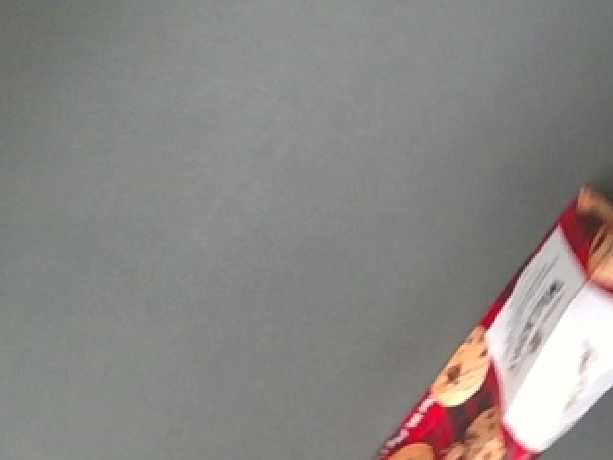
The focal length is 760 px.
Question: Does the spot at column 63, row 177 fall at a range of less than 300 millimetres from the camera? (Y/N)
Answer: N

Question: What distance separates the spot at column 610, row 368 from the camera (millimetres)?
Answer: approx. 279 millimetres

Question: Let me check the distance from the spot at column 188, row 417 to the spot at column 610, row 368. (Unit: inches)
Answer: approx. 10.1 inches

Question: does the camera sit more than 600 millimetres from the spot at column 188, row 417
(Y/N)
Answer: N

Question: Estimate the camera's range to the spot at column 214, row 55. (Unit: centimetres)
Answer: approx. 38.8 centimetres

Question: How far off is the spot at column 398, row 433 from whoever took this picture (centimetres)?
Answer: approx. 41.3 centimetres

